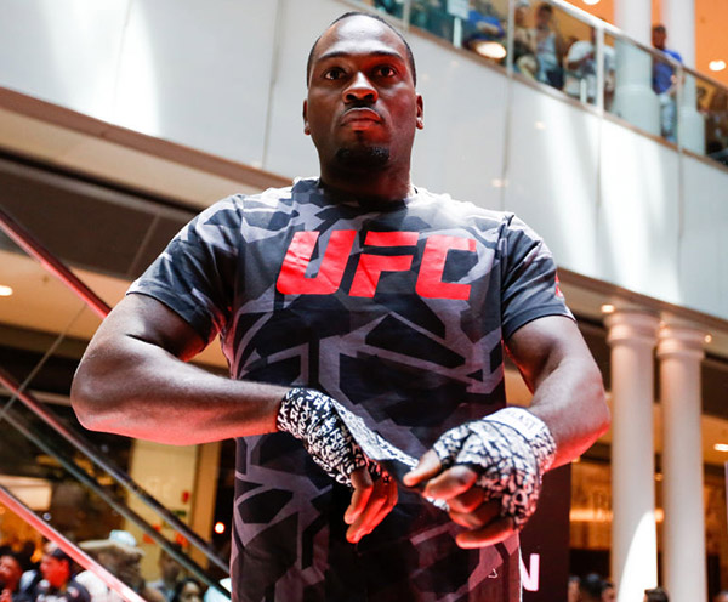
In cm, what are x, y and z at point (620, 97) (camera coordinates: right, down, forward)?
(251, -199, 920)

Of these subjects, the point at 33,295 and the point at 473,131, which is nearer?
the point at 33,295

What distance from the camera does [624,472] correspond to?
30.5 ft

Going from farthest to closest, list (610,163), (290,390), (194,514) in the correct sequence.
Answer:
(610,163) > (194,514) > (290,390)

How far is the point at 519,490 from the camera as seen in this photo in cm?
78

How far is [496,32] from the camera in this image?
826 centimetres

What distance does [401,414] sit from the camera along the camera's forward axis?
1.05m

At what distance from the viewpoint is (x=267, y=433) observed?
1.08 m

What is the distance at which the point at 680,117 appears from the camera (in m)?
9.78

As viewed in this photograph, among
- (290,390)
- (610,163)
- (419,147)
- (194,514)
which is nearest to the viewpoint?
(290,390)

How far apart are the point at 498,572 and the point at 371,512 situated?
245 mm

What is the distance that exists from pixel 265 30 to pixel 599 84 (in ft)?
12.0

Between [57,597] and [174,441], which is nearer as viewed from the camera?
[174,441]

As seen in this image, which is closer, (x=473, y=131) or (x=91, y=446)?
(x=91, y=446)

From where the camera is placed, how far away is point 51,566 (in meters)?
4.25

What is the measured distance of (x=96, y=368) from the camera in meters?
1.01

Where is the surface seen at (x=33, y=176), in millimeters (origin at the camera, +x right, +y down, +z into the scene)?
(-2454, -923, 6965)

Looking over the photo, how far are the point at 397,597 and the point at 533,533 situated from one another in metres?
2.90

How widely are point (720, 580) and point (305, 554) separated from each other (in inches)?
710

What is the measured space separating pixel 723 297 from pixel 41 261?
8.21 m

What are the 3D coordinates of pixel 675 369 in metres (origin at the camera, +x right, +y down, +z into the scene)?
(3.36, 0.74, 10.13)

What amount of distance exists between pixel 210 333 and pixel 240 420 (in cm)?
21

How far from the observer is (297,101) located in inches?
275
